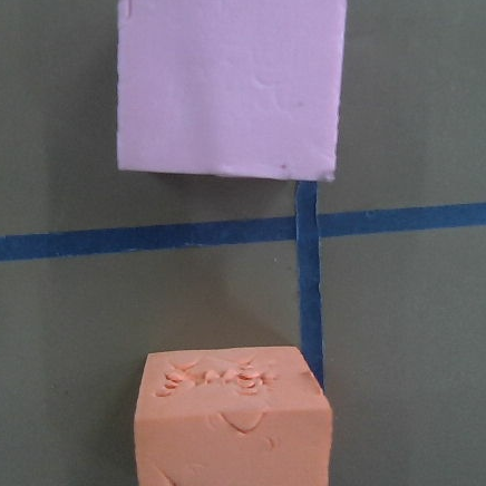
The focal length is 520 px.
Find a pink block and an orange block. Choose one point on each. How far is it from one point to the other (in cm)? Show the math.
Pink block: at (230, 61), depth: about 14.5 cm
Orange block: at (232, 424), depth: about 15.8 cm
Offset in the image plane: about 10.6 cm
Depth offset = 15.8 - 14.5 = 1.3 cm
Straight-line distance = sqrt(offset in the image plane^2 + depth offset^2) = sqrt(10.6^2 + 1.3^2) = 10.7 cm
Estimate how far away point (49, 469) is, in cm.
21.2
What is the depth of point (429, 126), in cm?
21.7
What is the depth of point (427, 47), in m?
0.212
